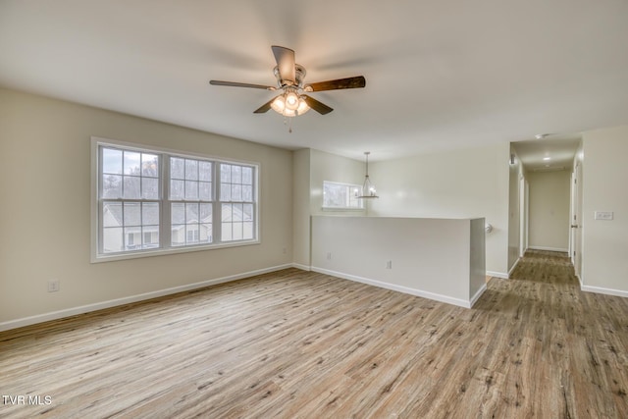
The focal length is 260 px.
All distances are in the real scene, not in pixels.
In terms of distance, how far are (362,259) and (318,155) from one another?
2.42 m

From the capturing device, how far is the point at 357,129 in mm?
4109

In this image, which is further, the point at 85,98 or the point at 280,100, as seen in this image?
the point at 85,98

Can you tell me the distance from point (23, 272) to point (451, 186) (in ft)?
22.4

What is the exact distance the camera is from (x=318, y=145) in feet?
17.1

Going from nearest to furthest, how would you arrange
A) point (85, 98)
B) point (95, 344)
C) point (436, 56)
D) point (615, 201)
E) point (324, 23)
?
point (324, 23), point (436, 56), point (95, 344), point (85, 98), point (615, 201)

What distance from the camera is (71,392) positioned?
1881 millimetres

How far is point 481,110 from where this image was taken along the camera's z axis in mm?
3264

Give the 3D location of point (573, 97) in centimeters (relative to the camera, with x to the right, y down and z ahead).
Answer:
(285, -123, 284)

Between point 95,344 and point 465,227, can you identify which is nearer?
point 95,344

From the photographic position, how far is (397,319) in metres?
3.13

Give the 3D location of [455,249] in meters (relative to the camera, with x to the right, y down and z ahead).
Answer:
(1.95, 0.55, 3.56)

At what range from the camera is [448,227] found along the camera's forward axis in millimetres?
3627

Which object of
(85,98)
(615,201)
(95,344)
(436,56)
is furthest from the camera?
(615,201)

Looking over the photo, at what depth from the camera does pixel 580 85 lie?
257 centimetres

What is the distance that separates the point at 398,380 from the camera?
2041 mm

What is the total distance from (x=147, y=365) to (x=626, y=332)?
15.8 ft

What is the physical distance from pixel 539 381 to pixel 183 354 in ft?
9.76

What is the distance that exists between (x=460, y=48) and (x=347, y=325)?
2.86 m

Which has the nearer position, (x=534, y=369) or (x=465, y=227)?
(x=534, y=369)

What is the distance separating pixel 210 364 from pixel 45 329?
2123mm

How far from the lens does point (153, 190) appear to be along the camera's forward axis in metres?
3.85

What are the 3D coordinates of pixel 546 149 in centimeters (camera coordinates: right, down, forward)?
(486, -125, 542)
